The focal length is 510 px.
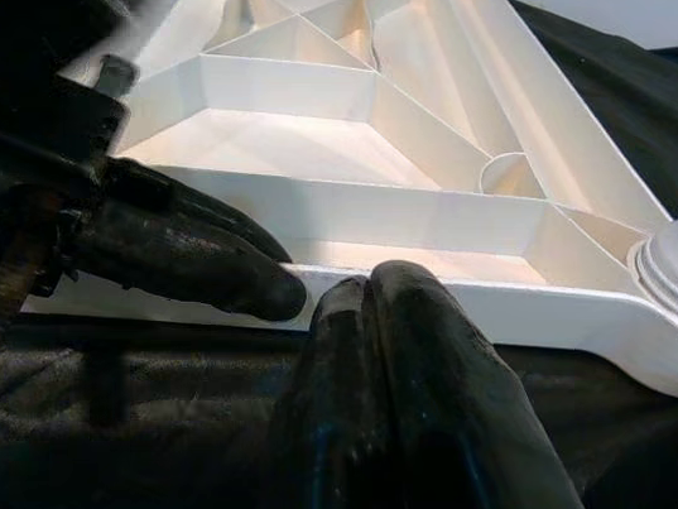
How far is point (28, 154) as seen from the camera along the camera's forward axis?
0.380 ft

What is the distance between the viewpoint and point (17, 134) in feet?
0.377

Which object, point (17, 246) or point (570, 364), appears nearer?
point (17, 246)

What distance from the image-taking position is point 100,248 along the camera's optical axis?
124 millimetres

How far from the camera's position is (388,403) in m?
0.064

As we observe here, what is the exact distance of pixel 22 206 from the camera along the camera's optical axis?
4.73 inches

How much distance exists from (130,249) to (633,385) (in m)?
0.178

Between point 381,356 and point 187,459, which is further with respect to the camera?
point 187,459

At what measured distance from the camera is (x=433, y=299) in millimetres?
75

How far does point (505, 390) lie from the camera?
0.062m

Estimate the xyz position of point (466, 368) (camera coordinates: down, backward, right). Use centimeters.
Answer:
(1.4, -6.3, 1.6)

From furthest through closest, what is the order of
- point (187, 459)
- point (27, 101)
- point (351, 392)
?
point (187, 459) > point (27, 101) > point (351, 392)

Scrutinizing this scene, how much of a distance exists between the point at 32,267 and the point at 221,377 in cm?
7.4

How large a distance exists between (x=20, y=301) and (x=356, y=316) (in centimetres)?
9.0

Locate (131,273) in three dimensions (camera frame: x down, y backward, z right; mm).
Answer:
(5, -128, -52)

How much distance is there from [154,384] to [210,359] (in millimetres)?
20

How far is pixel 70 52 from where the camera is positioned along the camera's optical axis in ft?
0.378

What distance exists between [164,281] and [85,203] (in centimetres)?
2.7

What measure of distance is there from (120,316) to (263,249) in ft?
0.208

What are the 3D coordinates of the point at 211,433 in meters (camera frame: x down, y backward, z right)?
(0.058, -0.167, -0.042)

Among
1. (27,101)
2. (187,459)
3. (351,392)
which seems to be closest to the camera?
(351,392)

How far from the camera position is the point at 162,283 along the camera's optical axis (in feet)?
0.431

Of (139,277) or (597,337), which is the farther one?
(597,337)
